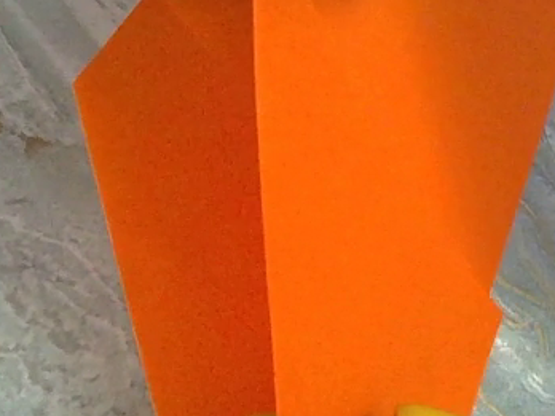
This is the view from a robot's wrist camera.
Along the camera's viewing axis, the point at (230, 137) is 12.9 cm out.
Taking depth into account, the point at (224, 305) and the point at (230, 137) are 3.4 cm apart.
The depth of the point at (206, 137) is 12.8 cm.
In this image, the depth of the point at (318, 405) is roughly 8.7 cm.
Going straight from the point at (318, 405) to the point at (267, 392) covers 2.8 cm.
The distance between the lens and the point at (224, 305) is 11.7 cm.
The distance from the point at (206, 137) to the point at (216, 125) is 0.4 cm.
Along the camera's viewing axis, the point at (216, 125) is 12.9 cm out.
